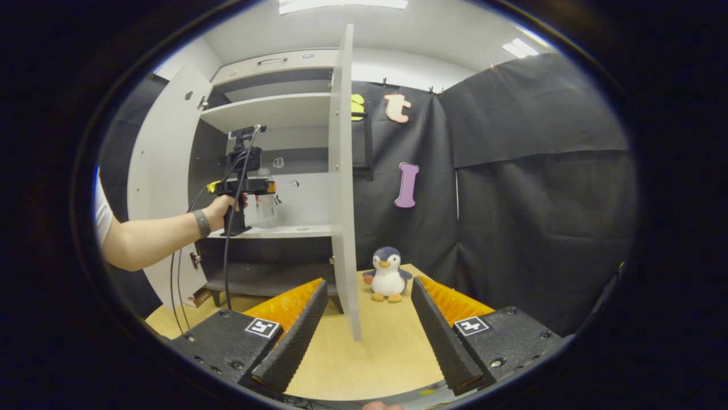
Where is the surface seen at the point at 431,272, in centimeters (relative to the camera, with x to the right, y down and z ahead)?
(46.4, 48.9, 112.2)

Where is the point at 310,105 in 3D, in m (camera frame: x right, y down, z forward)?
(-0.171, -0.381, 0.481)

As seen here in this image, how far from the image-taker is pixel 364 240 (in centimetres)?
105.1

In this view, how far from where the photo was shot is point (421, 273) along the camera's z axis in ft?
3.10

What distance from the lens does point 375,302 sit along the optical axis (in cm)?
70.2

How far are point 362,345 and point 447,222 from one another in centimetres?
95.0

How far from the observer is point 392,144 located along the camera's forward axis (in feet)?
3.30

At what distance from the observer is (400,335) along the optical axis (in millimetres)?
470

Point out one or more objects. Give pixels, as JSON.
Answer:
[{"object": "dark wristband", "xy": [200, 224]}, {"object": "white short sleeve", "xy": [102, 210]}]

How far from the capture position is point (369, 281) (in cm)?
77.9

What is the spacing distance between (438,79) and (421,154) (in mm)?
851

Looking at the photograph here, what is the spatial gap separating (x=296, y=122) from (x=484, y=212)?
42.66 inches

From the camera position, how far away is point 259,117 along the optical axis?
0.50m

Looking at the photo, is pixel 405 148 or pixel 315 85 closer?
pixel 315 85

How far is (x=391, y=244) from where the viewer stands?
1075 mm

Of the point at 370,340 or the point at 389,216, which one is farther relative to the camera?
the point at 389,216

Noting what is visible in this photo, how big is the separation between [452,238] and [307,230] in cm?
97.7
